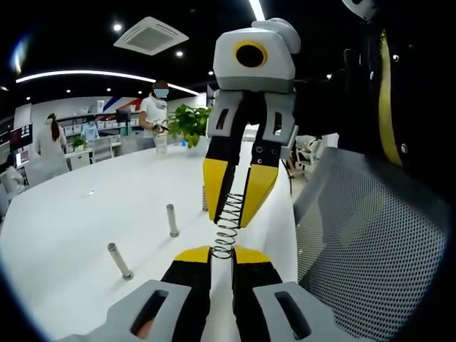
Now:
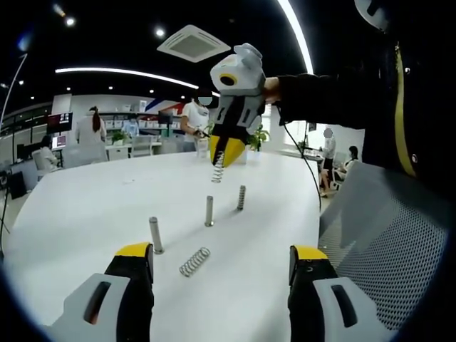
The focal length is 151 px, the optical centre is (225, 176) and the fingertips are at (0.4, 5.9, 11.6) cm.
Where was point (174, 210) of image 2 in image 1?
[137, 222]
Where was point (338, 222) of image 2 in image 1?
[316, 211]
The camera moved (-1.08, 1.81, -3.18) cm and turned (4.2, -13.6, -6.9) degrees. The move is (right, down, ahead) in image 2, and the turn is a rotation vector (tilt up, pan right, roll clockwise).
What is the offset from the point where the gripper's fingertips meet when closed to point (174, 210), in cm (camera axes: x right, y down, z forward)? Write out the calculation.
Match in image 1: (137, 222)
Lens distortion: too large to triangulate
Depth ≈ 32.3 cm
Right of the camera ≈ -11.4 cm
Down from the camera ≈ 7.6 cm
From the fingertips = (right, down, depth) - fingertips = (-11.4, 7.6, 32.3) - (0.4, 5.9, 11.6) = (-11.8, 1.7, 20.7) cm
Between the fingers? no
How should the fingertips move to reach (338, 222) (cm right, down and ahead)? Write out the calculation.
Match in image 1: (316, 211)
Lens distortion: too large to triangulate
Depth ≈ 23.5 cm
Right of the camera ≈ 23.3 cm
Down from the camera ≈ 9.4 cm
From the fingertips = (right, down, depth) - fingertips = (23.3, 9.4, 23.5) - (0.4, 5.9, 11.6) = (22.9, 3.5, 11.9) cm
Between the fingers? no
